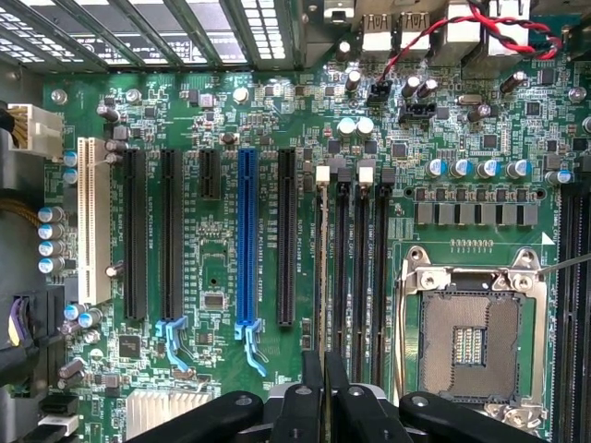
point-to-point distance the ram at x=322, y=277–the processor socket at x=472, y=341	0.086 m.
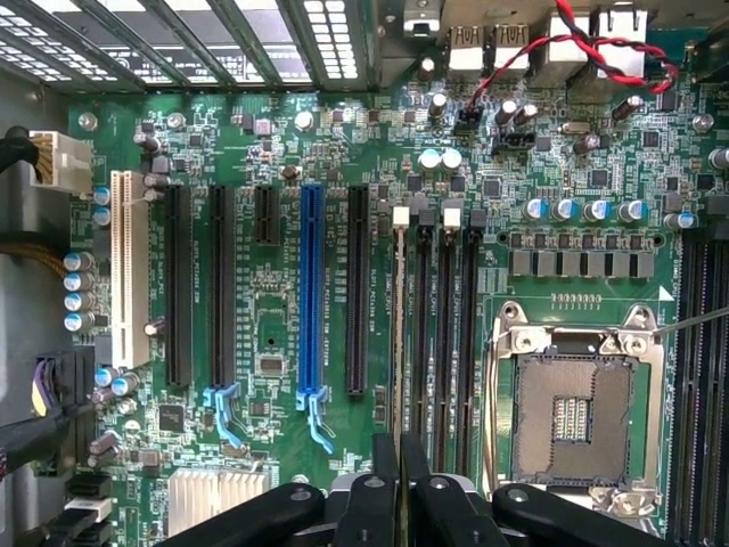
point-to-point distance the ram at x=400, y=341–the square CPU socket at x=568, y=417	0.083 m.
